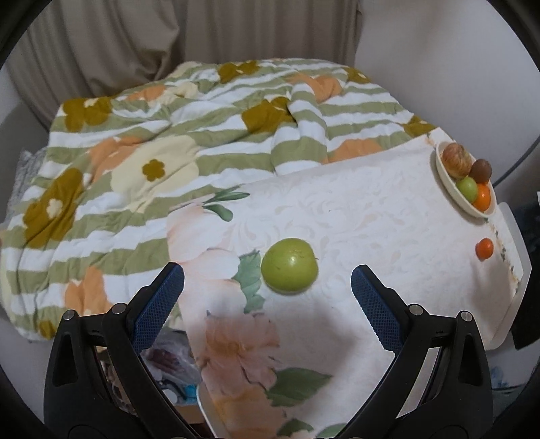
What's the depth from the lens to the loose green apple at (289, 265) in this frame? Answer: 17.9 centimetres.
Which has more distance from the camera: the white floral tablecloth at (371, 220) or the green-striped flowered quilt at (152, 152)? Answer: The green-striped flowered quilt.
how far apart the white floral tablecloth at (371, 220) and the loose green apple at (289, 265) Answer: 14.6 centimetres.
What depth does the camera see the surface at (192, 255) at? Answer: 22.6 centimetres.
